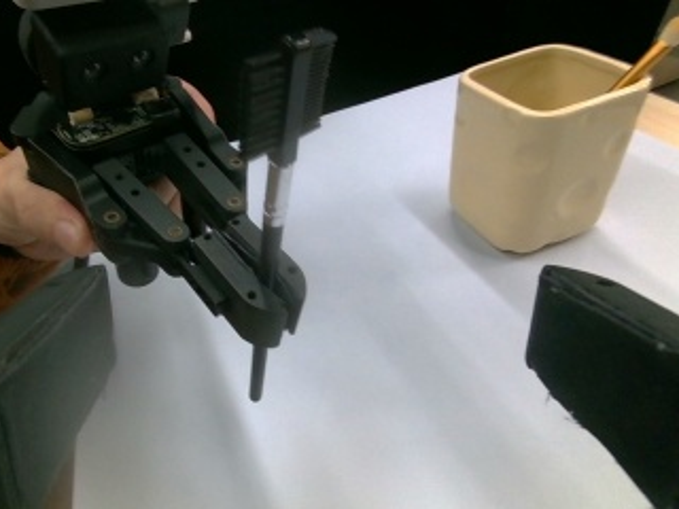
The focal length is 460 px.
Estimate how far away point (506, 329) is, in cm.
27.8
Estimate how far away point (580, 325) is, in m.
0.077
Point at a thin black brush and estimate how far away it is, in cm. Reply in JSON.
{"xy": [285, 75], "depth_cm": 10.2}
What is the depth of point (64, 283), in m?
0.083
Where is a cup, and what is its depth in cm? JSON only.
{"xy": [544, 124], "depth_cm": 24.8}
